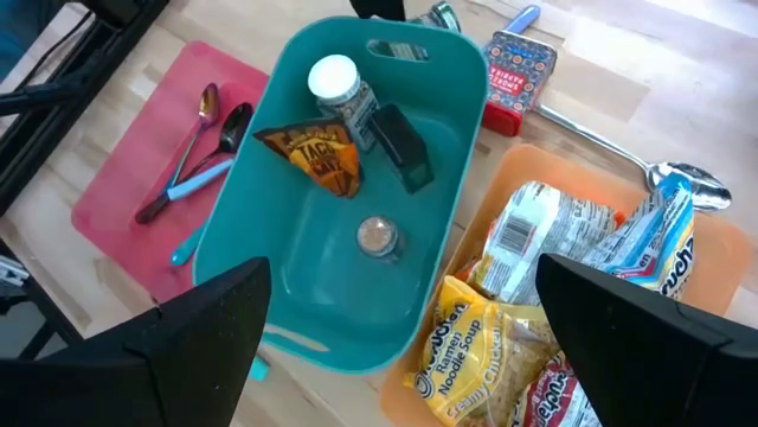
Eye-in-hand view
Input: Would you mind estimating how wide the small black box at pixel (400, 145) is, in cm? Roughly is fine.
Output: 3 centimetres
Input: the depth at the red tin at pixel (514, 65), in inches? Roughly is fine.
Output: 15 inches
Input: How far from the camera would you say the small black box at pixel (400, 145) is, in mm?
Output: 346 millimetres
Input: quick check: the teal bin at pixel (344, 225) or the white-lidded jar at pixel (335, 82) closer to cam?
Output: the white-lidded jar
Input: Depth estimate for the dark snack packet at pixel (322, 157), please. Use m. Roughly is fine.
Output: 0.36 metres
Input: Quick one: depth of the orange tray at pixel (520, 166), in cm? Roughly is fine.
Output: 34 centimetres
